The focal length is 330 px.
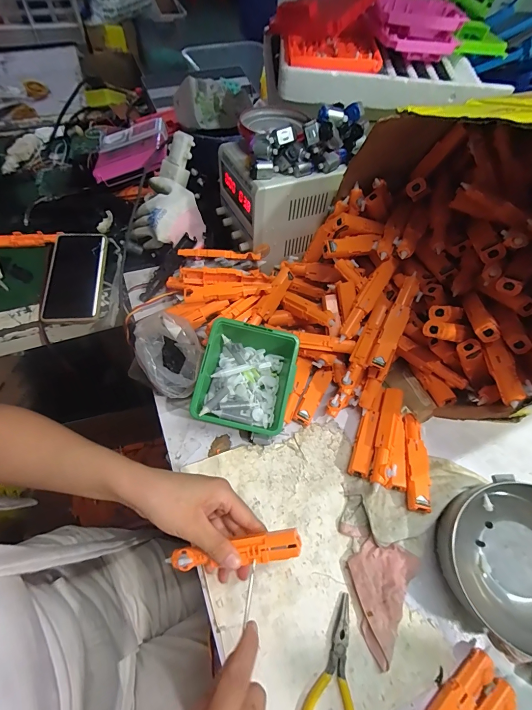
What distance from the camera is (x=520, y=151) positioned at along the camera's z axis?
368 mm

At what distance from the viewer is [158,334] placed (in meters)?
0.408

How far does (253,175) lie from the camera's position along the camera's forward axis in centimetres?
39.1

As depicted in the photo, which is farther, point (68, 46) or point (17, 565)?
point (68, 46)

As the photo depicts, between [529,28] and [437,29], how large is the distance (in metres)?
0.319

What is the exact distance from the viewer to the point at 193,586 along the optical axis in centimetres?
46.0

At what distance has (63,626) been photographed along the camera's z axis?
29.2cm

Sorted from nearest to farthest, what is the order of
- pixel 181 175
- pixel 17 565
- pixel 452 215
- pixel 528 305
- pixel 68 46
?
pixel 17 565
pixel 528 305
pixel 452 215
pixel 181 175
pixel 68 46

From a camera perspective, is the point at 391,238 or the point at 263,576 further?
the point at 391,238

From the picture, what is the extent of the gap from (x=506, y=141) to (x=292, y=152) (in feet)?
0.792

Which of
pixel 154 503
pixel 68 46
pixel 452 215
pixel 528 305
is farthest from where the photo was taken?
pixel 68 46

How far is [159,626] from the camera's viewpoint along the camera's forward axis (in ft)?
1.419

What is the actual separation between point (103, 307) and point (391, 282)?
420 millimetres

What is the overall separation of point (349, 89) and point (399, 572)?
62.6cm

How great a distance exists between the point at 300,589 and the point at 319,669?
0.065 meters

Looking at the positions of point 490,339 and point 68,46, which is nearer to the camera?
point 490,339

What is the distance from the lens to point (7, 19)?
2.792ft

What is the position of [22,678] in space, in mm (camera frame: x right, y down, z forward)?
(-139, 185, 188)

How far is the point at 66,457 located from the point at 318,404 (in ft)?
0.923

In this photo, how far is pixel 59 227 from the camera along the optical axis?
56.4 cm

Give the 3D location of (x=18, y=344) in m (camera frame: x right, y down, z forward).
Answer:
(-0.366, -0.016, 0.487)

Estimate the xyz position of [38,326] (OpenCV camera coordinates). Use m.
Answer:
(-0.329, -0.041, 0.475)

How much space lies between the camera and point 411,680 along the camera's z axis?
0.318 meters
